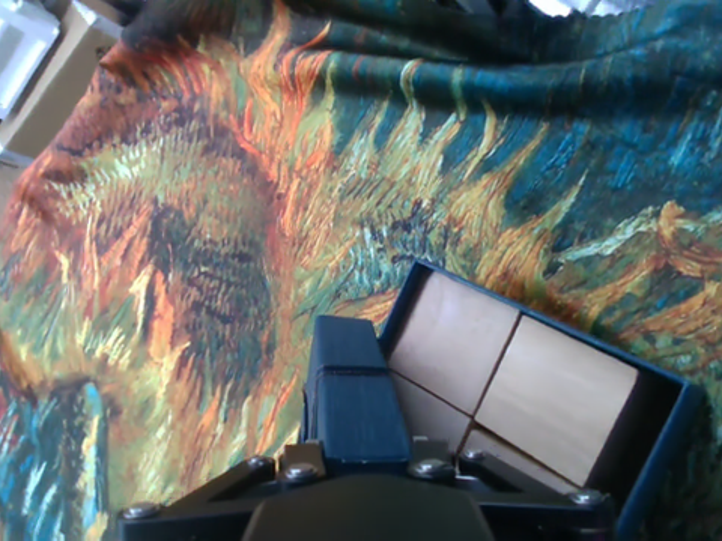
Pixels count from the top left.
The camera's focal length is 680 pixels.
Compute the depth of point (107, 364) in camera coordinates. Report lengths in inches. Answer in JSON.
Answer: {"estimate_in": 22.7}
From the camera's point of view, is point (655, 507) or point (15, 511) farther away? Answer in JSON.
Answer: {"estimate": "point (15, 511)"}
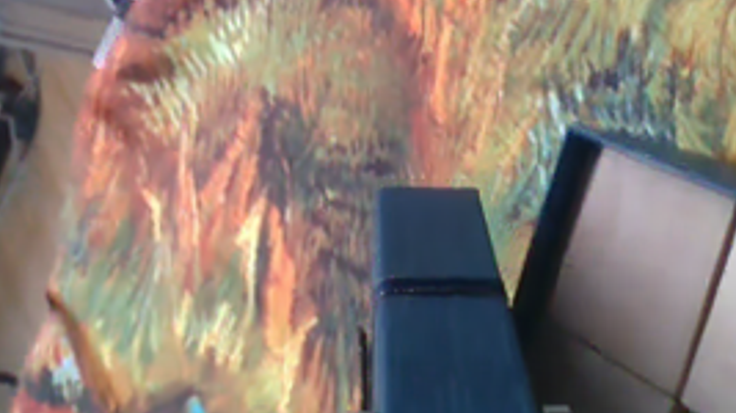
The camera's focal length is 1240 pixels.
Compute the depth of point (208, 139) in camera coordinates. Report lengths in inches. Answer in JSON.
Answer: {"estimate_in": 27.6}
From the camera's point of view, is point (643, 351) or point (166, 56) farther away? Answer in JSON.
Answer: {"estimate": "point (166, 56)"}
